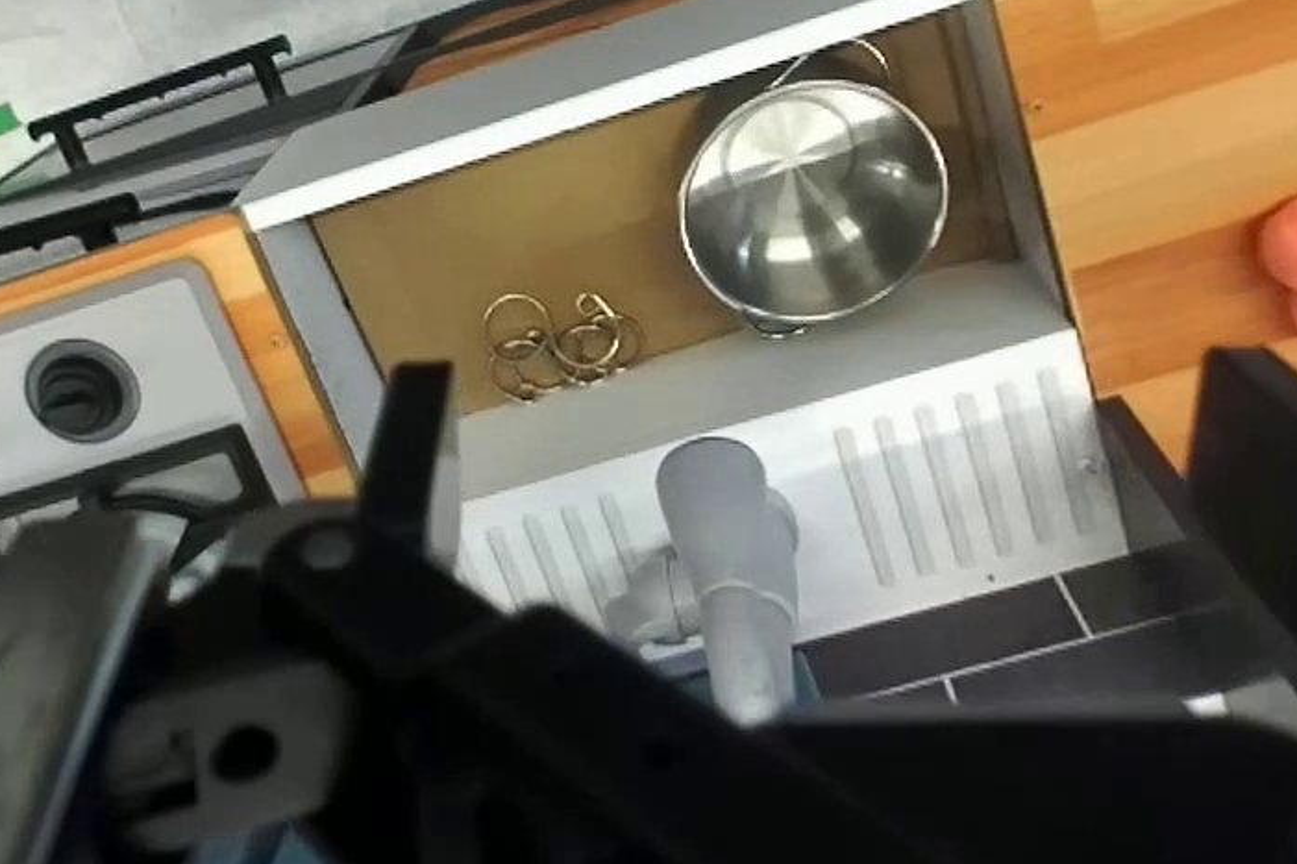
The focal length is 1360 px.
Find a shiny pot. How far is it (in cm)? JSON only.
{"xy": [816, 197], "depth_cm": 63.7}
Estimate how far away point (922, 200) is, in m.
0.621
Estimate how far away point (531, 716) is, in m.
0.086
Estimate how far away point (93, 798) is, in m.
0.088
